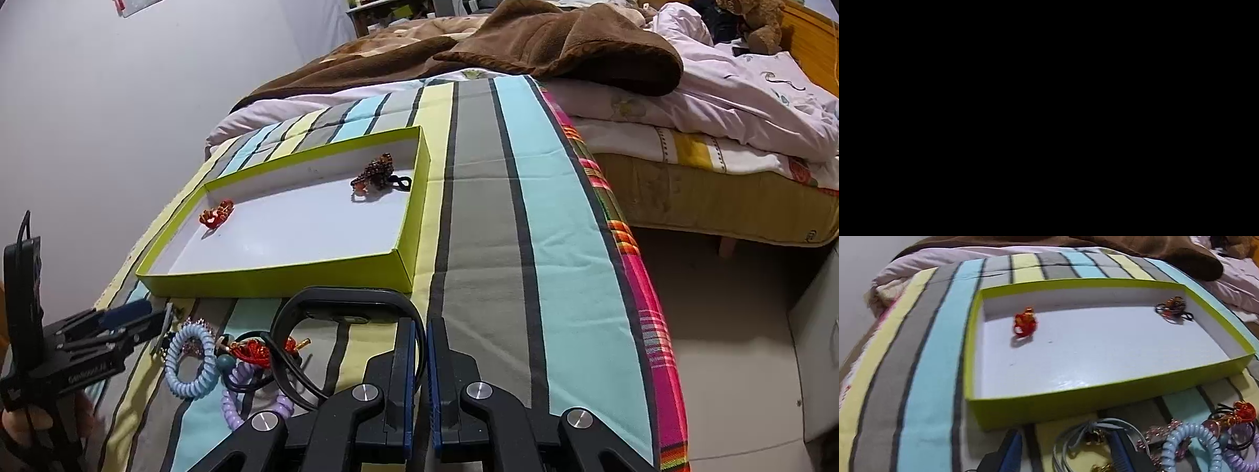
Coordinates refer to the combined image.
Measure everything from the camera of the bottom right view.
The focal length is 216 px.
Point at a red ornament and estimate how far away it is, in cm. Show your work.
Location: (1025, 323)
Opposite edges: (1021, 312), (1028, 337)
Apparent size = sqrt((1028 - 1021)**2 + (337 - 312)**2) = 26 px
True size ~ 2.5 cm
Depth = focal length * true size / apparent size = 216 * 2.5 / 26 = 20.8 cm
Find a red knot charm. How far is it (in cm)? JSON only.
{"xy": [1242, 413], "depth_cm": 13.1}
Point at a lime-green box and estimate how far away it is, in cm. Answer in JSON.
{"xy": [1033, 406], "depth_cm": 12.5}
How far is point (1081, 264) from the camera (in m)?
0.349
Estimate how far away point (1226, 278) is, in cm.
56.0
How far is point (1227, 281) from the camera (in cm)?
56.4
